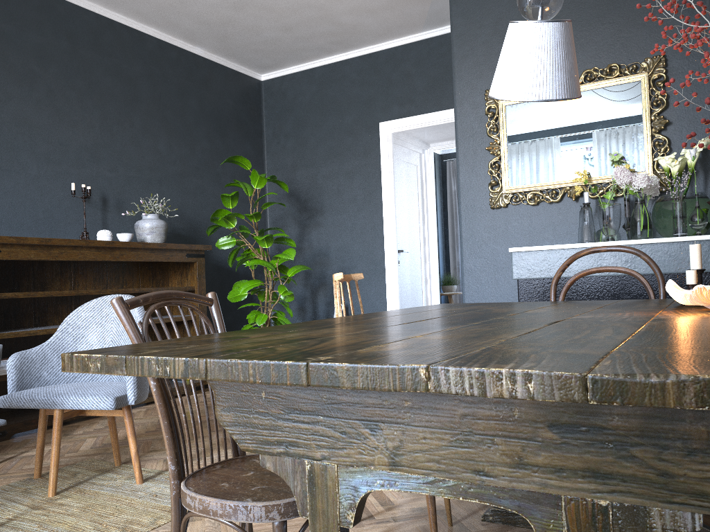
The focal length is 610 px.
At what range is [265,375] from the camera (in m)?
0.77

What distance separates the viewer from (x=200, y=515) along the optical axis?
1.24 m

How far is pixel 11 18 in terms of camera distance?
4083mm

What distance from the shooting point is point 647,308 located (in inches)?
59.6

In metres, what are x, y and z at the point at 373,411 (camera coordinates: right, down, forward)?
(0.03, 0.20, 0.90)

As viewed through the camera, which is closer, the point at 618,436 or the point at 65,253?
the point at 618,436

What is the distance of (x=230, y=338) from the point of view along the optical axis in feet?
3.75

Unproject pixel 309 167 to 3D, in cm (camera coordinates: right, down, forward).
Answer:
(-45, -107, 607)

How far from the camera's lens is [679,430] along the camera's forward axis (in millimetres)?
697

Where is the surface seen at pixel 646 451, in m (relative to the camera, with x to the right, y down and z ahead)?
(0.34, 0.20, 0.71)

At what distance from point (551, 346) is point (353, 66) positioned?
542cm

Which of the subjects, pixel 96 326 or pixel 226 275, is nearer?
pixel 96 326

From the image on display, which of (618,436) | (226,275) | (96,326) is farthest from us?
(226,275)

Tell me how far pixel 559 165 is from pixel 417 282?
2.60m

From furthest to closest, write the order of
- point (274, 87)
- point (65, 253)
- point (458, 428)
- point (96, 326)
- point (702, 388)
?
point (274, 87) > point (65, 253) > point (96, 326) > point (458, 428) > point (702, 388)

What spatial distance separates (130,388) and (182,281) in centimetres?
259

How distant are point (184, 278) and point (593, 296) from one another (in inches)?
127

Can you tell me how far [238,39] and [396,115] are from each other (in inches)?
60.7

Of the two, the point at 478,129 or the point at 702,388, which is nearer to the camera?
the point at 702,388

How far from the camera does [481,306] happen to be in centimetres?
199

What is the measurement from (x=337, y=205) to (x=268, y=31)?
1.66m

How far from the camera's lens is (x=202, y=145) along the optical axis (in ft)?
18.3

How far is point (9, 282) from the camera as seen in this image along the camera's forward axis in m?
3.95
